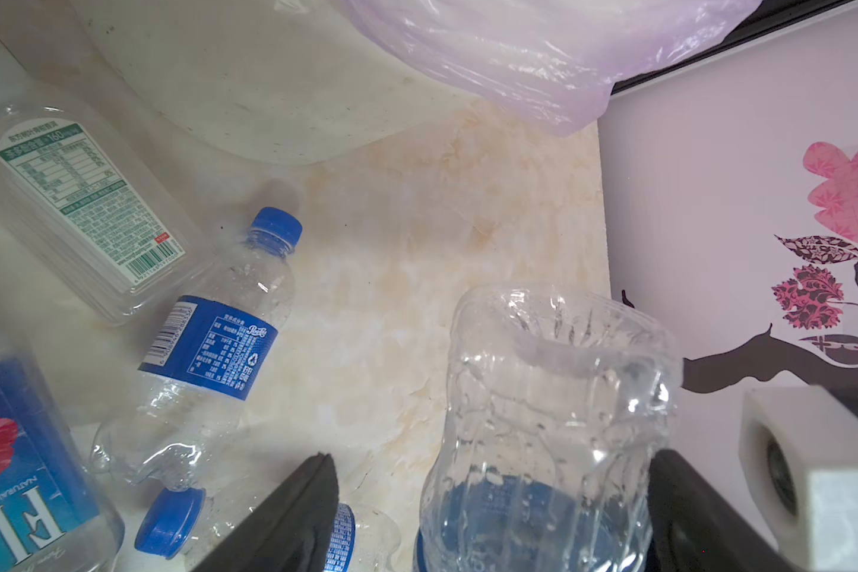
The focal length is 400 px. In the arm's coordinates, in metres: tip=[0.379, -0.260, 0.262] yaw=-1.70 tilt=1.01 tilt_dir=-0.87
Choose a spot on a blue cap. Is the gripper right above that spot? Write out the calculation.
Blue cap: pixel (171, 515)
Spot straight below the gripper: (230, 402)
Offset right in the image ≈ -0.015 m
Offset up in the image ≈ -0.054 m
Image right, in the arm's axes = (cos(yaw), sin(yaw)) = (cos(-1.70), sin(-1.70)) = (-0.129, -0.992)
Image up, in the arm's axes = (-sin(yaw), cos(yaw)) = (0.992, -0.129)
Move = offset right * image right + offset up * image up = -0.015 * (-0.129, -0.992) + (-0.054) * (0.992, -0.129) = (-0.052, 0.022) m
New position = tip + move = (0.379, -0.260) + (-0.052, 0.022) = (0.327, -0.238) m
Length of the move = sqrt((-0.052)^2 + 0.022^2) = 0.056 m
Lined up (within 0.02 m)? 0.056 >= 0.02, so no
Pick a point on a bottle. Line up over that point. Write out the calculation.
Bottle: pixel (199, 367)
Spot straight below the gripper: (230, 402)
Offset right in the image ≈ -0.017 m
Offset up in the image ≈ 0.019 m
Image right, in the arm's axes = (cos(yaw), sin(yaw)) = (cos(-1.70), sin(-1.70)) = (-0.129, -0.992)
Image up, in the arm's axes = (-sin(yaw), cos(yaw)) = (0.992, -0.129)
Move = offset right * image right + offset up * image up = -0.017 * (-0.129, -0.992) + 0.019 * (0.992, -0.129) = (0.021, 0.014) m
New position = tip + move = (0.379, -0.260) + (0.021, 0.014) = (0.400, -0.246) m
Length of the move = sqrt(0.021^2 + 0.014^2) = 0.025 m
Lined up before the move (within 0.02 m)? 0.025 >= 0.02, so no
